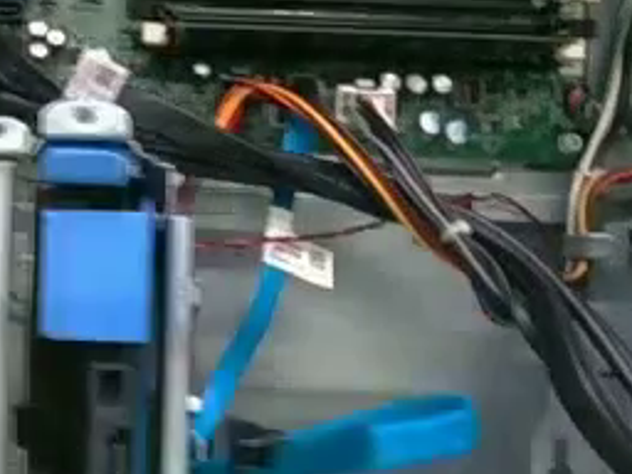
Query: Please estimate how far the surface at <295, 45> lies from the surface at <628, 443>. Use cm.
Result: 16.8 cm
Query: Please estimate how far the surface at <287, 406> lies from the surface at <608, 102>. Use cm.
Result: 15.8 cm
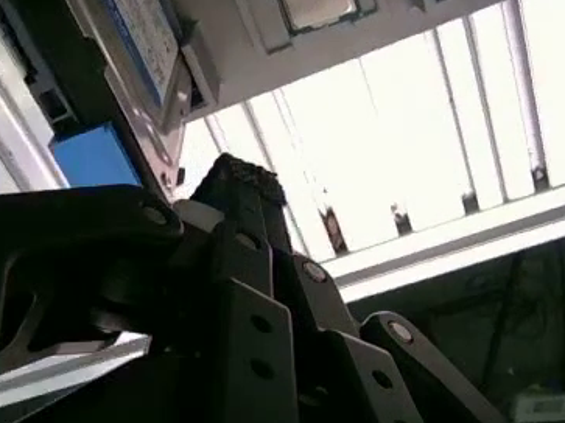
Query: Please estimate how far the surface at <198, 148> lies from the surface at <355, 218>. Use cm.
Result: 10.4 cm
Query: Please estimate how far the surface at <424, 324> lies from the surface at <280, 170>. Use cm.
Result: 118.3 cm
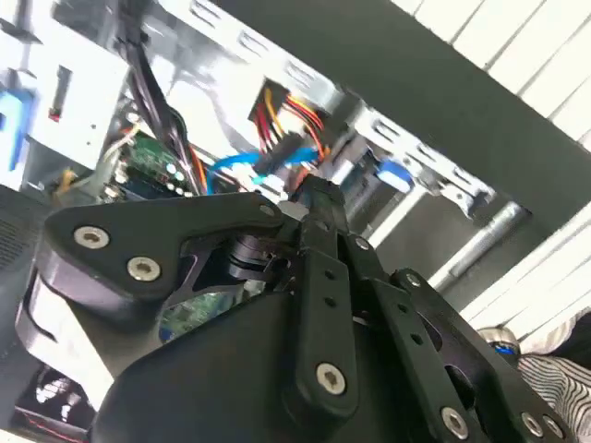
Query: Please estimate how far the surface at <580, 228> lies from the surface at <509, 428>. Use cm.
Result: 39.6 cm
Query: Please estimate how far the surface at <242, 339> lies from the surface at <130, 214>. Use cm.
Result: 3.8 cm
